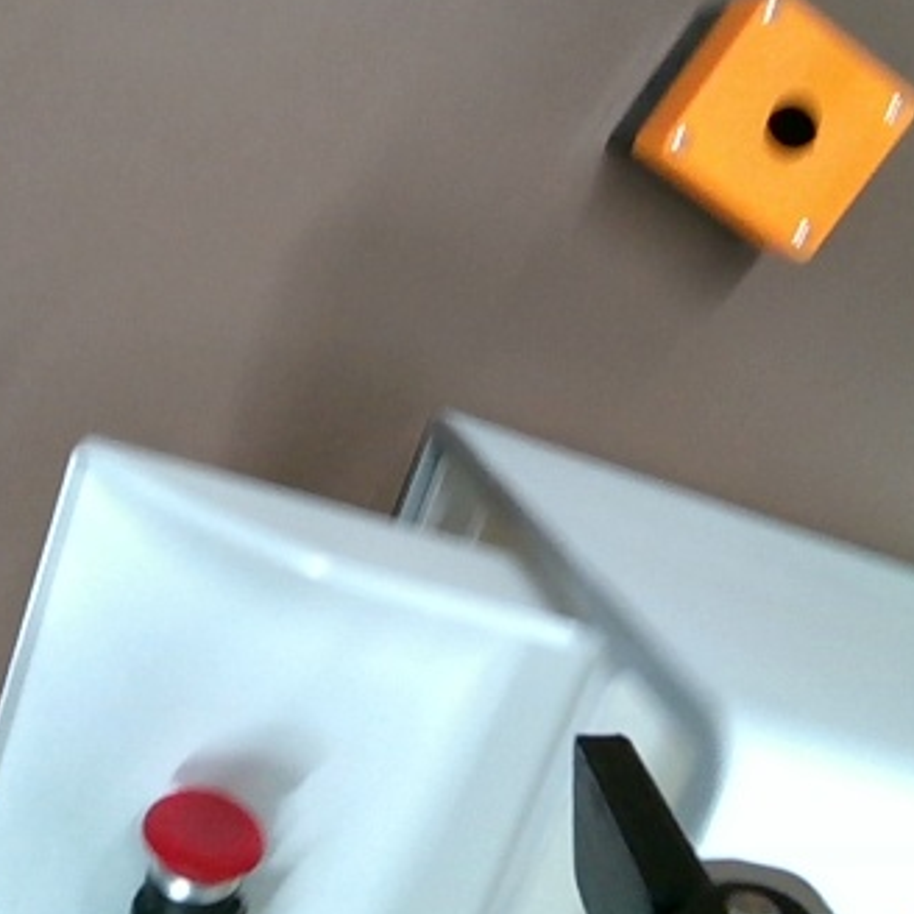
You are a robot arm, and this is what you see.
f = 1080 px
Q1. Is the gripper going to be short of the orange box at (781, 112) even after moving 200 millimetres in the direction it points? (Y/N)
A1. Y.

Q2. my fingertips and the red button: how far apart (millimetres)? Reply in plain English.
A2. Distance from the fingertips to the red button: 182 millimetres.

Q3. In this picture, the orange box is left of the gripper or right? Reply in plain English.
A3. In the photo, the orange box is found to the right of the gripper.

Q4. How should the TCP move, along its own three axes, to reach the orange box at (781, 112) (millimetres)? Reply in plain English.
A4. The TCP reaches the orange box at (781, 112) after a tool-frame translation of 188 millimetres to the right, 128 millimetres up and 263 millimetres forward.

